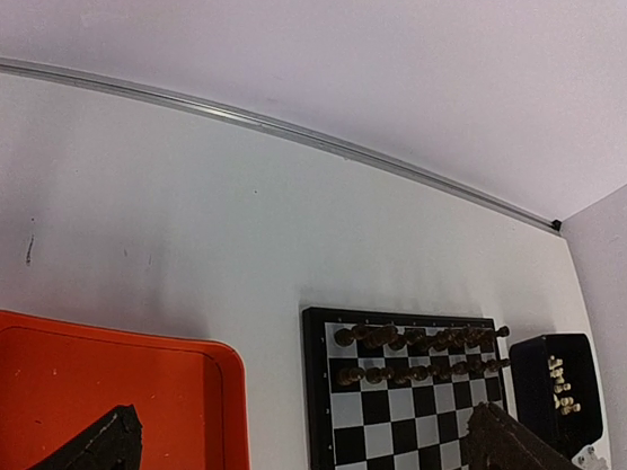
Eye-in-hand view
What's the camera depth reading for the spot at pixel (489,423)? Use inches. about 3.3 in
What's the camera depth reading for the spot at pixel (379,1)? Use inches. about 12.8 in
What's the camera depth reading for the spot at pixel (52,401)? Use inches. about 8.3 in
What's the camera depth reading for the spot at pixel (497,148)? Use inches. about 21.5 in
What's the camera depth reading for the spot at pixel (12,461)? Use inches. about 6.9 in
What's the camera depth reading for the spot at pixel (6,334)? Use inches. about 8.3 in
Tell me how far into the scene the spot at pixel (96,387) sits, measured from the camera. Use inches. about 9.1 in
